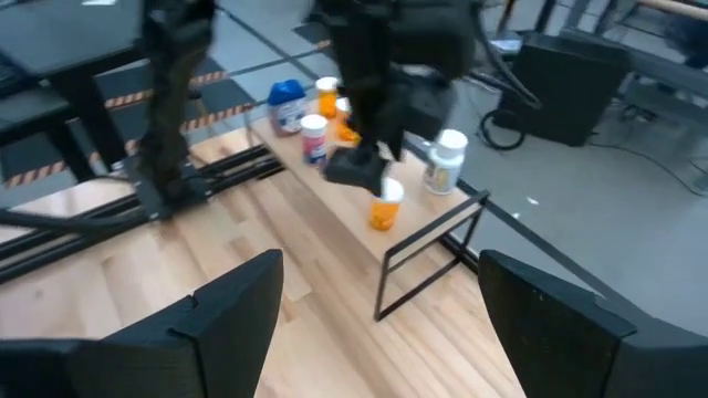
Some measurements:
**Question:** Given the gripper's current pointing direction, how far ahead of the fingertips is the white bottle at pixel [446, 155]?
**Answer:** Approximately 41.3cm

**Question:** To grab the white bottle at pixel [446, 155], do I steer left or right?
**Answer:** Right

